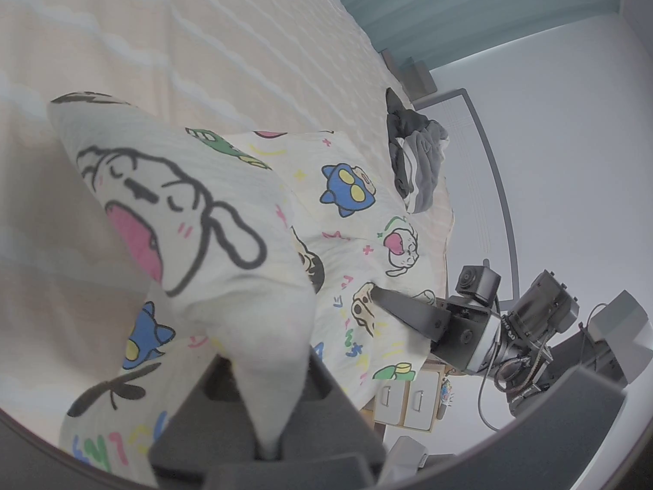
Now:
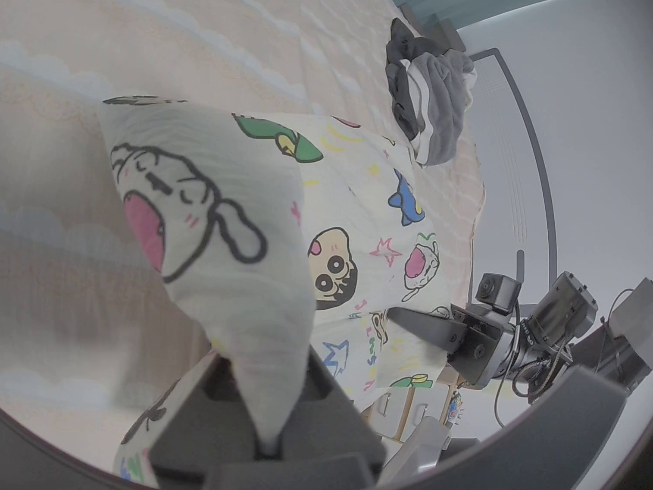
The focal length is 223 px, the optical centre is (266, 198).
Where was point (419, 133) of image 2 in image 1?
[409, 193]
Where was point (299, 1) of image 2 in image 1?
[353, 125]
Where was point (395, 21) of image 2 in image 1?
[388, 91]
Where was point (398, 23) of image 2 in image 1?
[391, 93]
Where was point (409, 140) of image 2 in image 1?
[402, 197]
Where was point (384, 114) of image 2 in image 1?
[391, 189]
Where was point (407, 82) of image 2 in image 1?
[403, 159]
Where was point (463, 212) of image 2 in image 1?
[436, 235]
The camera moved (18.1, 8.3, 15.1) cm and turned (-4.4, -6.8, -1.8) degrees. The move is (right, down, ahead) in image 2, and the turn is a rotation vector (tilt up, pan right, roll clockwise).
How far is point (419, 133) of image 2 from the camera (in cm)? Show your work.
Match in image 1: (409, 193)
Lens distortion: too large to triangulate
Estimated depth ≈ 36.9 cm
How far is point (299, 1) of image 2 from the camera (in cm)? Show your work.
Match in image 1: (353, 125)
Lens distortion: too large to triangulate
Estimated depth ≈ 22.6 cm
